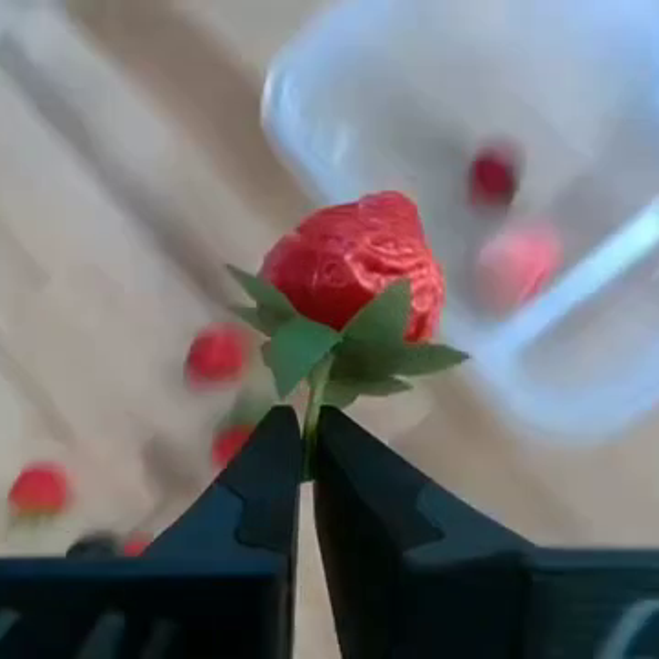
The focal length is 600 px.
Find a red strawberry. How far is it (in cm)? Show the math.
Location: (41, 491)
Edges: (11, 488), (68, 488)
Span in the image = 68 - 11 = 57 px
Actual span ~ 2.5 cm
Depth = focal length * actual span / span in the image = 600 * 2.5 / 57 = 26.3 cm
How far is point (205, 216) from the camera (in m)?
0.28
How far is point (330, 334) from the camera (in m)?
0.09
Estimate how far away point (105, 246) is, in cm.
28.7
